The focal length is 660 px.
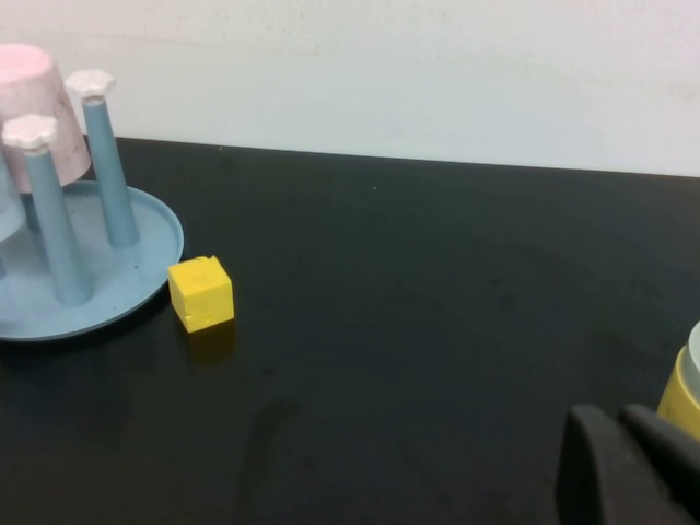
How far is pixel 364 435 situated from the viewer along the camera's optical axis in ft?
1.29

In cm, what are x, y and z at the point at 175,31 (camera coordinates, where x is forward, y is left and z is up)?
(59.1, 14.7, 21.2)

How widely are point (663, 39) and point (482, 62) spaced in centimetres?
15.7

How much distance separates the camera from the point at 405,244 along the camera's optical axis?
1.754 ft

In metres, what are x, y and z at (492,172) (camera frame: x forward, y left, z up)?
(0.626, -0.143, 0.093)

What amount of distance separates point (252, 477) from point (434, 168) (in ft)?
1.17

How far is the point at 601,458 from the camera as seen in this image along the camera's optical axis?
0.310 ft

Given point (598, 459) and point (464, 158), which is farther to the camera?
point (464, 158)

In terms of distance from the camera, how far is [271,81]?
0.62 m

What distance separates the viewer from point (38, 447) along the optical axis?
372mm

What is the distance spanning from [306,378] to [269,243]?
141 millimetres

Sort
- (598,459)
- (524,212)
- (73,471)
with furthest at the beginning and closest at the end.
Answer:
1. (524,212)
2. (73,471)
3. (598,459)

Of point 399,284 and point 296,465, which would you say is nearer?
point 296,465

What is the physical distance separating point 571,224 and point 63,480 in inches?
17.11

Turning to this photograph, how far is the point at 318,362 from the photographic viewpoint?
0.43 m

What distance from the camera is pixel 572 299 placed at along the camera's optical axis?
0.50 m

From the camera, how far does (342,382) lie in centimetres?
42.3

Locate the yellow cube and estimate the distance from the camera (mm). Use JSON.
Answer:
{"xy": [200, 291], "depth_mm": 434}
